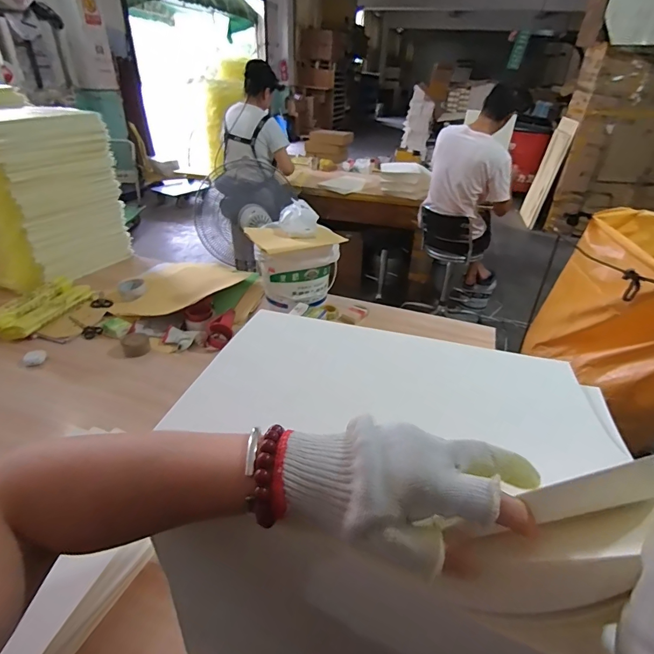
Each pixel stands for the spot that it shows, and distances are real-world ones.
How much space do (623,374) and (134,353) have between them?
5.523 feet

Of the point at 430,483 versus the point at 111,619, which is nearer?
the point at 430,483

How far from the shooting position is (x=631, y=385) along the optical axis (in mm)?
1453

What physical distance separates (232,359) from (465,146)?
78.20 inches

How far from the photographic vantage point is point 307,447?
0.832 feet

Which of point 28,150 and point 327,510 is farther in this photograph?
point 28,150

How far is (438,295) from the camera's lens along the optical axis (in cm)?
283.0

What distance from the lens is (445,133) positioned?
214.3cm

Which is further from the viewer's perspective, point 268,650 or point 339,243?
point 339,243

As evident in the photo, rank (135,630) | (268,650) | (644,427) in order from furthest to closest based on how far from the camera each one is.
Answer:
(644,427)
(135,630)
(268,650)

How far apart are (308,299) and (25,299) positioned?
0.905 metres

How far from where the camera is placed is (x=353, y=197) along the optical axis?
8.961ft

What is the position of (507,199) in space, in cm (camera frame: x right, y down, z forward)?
(95.8, -67.5, 211.3)

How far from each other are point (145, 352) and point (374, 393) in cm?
89.1

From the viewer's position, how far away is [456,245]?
7.701 ft

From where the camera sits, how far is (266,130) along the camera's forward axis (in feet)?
7.772

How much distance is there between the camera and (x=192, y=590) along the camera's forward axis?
1.579 ft

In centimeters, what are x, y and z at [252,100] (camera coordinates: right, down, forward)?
(-43.3, -131.5, 235.0)

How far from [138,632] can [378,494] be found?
1.884ft

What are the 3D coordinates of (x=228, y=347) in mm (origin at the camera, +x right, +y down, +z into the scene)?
(-108, 23, 437)

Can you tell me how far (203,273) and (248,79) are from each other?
1390 mm

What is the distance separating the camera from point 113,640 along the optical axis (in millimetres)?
557

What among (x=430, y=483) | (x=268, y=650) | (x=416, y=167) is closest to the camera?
(x=430, y=483)
